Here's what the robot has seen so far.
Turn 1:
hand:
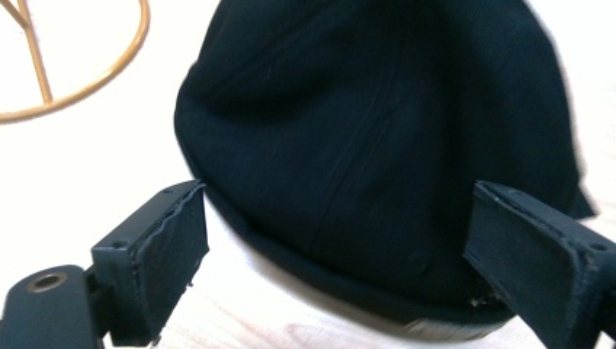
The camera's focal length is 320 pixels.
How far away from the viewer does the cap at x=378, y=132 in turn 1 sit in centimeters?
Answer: About 10.1 centimetres.
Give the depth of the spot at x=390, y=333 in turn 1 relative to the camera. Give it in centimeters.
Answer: About 13.3 centimetres.
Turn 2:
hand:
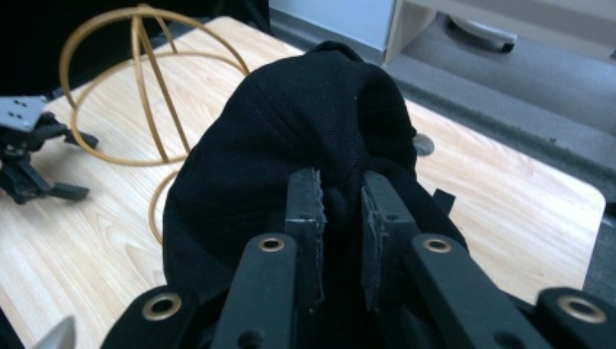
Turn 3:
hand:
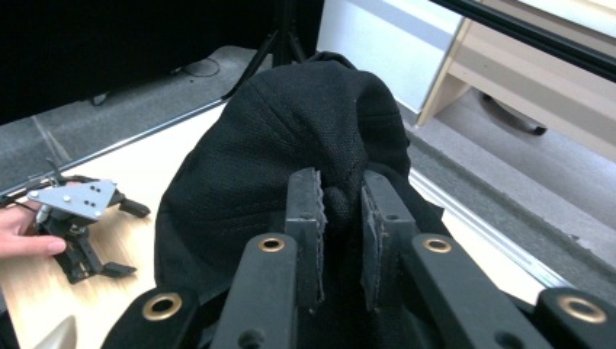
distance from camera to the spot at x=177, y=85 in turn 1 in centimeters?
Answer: About 20.2 centimetres.
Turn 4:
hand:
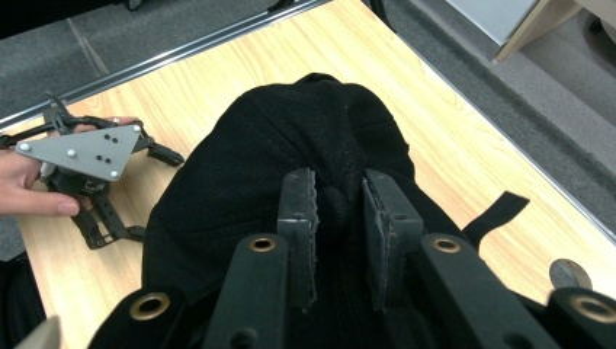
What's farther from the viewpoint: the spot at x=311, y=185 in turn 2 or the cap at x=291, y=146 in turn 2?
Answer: The cap at x=291, y=146 in turn 2.
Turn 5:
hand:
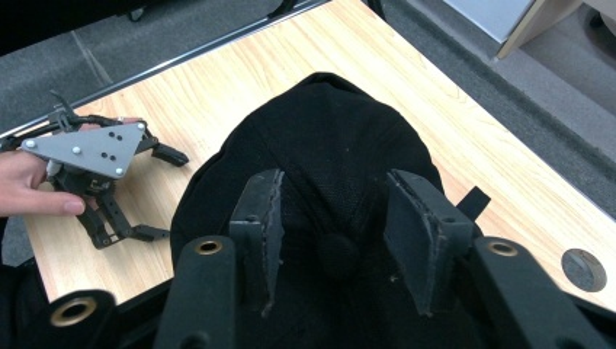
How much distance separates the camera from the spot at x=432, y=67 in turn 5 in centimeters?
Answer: About 50.4 centimetres.
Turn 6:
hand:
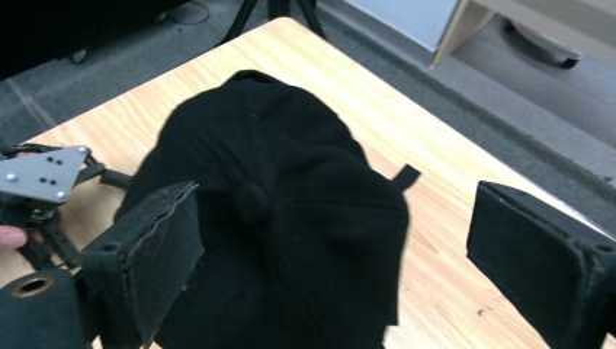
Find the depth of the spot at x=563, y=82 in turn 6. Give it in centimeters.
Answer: About 149.0 centimetres.
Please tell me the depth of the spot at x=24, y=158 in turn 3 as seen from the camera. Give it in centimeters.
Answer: About 130.4 centimetres.
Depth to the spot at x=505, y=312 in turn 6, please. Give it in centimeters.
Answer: About 35.2 centimetres.
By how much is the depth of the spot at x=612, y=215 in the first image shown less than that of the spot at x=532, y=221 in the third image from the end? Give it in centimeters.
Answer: 23.0 centimetres.
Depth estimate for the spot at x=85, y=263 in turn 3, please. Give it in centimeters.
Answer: About 39.5 centimetres.
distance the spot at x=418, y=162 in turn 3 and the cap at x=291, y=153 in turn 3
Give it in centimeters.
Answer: About 146.8 centimetres.
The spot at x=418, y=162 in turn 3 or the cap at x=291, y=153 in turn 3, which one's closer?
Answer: The cap at x=291, y=153 in turn 3.
